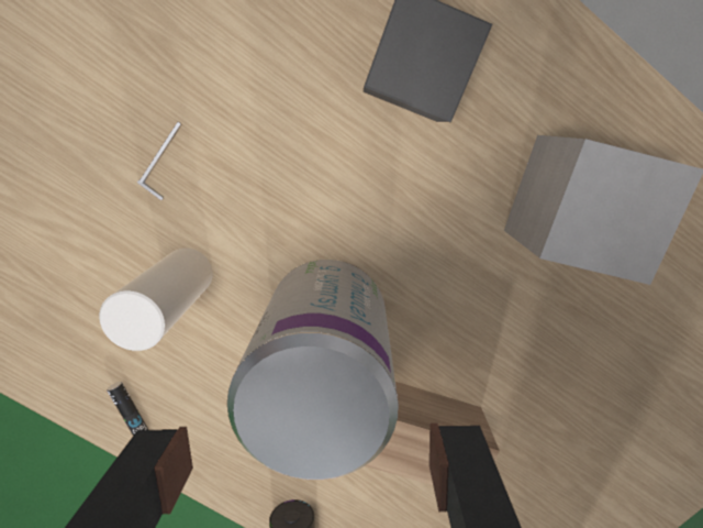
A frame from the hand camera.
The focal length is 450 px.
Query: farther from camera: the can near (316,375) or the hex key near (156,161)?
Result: the hex key
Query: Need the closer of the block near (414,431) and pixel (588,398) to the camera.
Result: the block near (414,431)
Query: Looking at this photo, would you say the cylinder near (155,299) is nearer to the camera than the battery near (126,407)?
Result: yes
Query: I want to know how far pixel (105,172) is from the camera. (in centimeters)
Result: approx. 27 cm
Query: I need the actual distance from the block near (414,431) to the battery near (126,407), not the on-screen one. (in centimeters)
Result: approx. 20 cm
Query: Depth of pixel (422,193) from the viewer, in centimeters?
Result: approx. 27 cm
